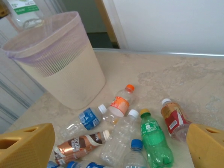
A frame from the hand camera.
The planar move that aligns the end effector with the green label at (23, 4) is 25.7 cm to the left and 6.8 cm up.
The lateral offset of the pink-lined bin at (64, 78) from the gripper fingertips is 18.4 cm to the left.
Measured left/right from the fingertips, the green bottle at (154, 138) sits 8.2 cm to the right.
